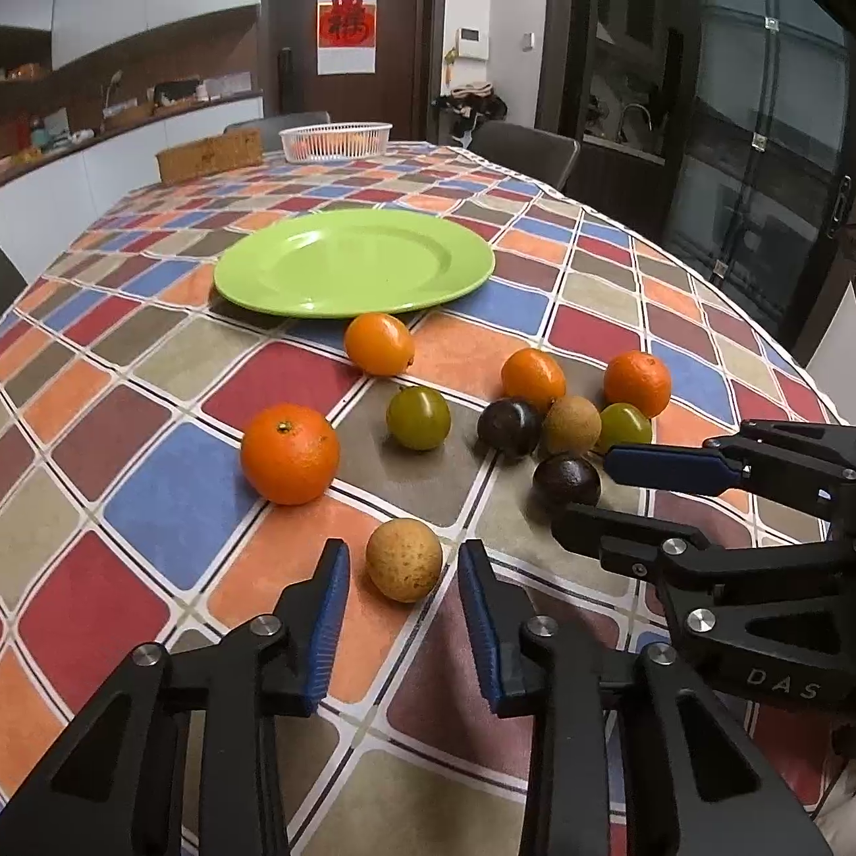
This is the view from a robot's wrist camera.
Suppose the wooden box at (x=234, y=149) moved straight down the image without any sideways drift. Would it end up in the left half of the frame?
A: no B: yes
B
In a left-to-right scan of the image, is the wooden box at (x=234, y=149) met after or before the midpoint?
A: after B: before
B
